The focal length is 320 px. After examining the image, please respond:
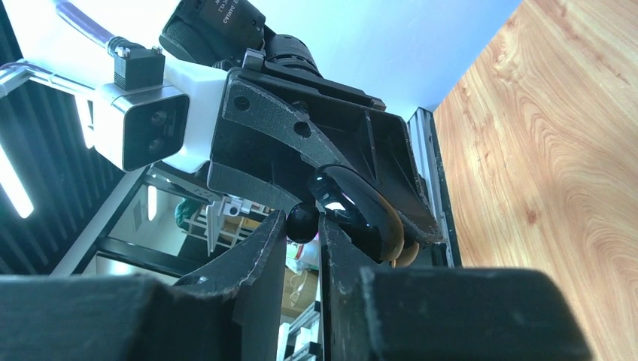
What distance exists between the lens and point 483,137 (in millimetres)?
480

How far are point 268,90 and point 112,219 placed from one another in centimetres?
447.0

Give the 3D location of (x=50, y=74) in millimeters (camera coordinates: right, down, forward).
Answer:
(-663, -262, 799)

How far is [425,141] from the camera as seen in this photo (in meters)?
0.643

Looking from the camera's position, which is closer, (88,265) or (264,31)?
(264,31)

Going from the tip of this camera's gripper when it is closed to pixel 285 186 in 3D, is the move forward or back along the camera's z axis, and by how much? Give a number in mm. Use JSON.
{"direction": "forward", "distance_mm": 33}

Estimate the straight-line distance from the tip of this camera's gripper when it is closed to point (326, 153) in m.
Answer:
0.033

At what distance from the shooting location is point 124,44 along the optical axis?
15.5 centimetres

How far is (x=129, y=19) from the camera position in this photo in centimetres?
65.5

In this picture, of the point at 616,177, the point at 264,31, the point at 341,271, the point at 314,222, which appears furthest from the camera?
the point at 616,177

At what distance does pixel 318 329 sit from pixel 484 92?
683mm

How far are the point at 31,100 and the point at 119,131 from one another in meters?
3.244

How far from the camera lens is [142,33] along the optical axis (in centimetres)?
67.0

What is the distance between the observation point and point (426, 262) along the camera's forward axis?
19.58 inches

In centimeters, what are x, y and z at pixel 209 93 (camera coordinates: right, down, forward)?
(-6.0, -4.8, 18.1)

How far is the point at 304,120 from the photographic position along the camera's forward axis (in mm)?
157

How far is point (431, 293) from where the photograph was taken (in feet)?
0.107

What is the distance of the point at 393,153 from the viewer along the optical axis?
18.7cm

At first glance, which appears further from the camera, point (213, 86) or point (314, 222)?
point (213, 86)

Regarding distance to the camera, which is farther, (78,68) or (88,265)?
(88,265)

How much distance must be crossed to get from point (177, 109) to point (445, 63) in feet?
2.011

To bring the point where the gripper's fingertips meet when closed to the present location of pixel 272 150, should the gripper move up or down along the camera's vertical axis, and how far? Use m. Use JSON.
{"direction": "up", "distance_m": 0.035}

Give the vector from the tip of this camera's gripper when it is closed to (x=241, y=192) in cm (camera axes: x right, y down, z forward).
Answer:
(-3.8, -1.0, 4.1)

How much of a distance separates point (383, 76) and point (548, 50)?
325 millimetres

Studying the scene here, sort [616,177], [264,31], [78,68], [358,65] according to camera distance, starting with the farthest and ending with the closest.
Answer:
1. [78,68]
2. [358,65]
3. [616,177]
4. [264,31]

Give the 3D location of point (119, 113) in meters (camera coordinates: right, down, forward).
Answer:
(-0.093, -0.031, 0.152)

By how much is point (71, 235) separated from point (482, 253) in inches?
170.22
